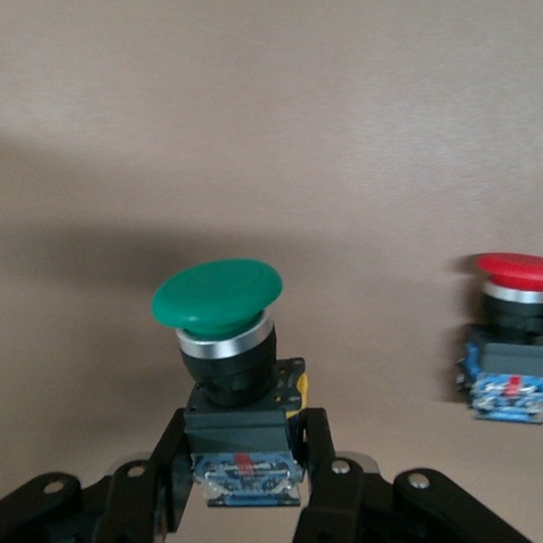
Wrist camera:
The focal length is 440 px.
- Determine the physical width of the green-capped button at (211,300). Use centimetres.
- Maybe 3.6 cm.
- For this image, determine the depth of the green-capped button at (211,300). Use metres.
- I'd say 0.118 m.
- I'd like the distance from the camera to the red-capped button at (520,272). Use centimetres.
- It's 18.7 cm away.
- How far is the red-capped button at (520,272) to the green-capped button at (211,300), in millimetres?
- Approximately 140 mm.
